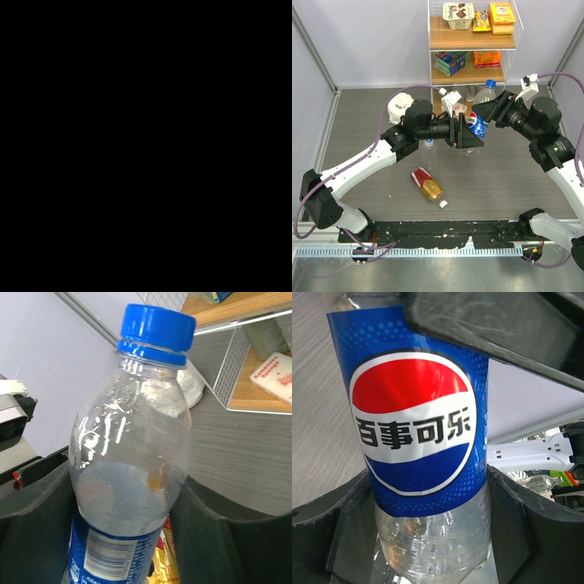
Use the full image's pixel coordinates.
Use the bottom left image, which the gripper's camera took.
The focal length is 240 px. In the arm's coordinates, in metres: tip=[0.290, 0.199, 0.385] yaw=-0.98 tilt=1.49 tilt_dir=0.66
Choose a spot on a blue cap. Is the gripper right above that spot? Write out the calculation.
Blue cap: pixel (156, 329)
Where the gripper would land: (276, 545)
Error right in the image ≈ 0.067 m (measured in the arm's xy plane; from this camera angle, the point appears left of the landing spot)
Error up in the image ≈ 0.010 m
Image right, in the arm's axes = (cos(yaw), sin(yaw)) = (cos(-0.98), sin(-0.98)) = (0.557, -0.830)
Image up, in the arm's axes = (-sin(yaw), cos(yaw)) = (0.830, 0.557)
Move = error right × image right + error up × image up = 0.067 × (0.557, -0.830) + 0.010 × (0.830, 0.557) = (0.046, -0.050) m
New position = tip + move = (0.290, 0.199) + (0.046, -0.050) = (0.336, 0.149) m
Length of the move = √(0.046² + (-0.050)²) = 0.068 m
Lined up (within 0.02 m)? 0.068 ≥ 0.02, so no
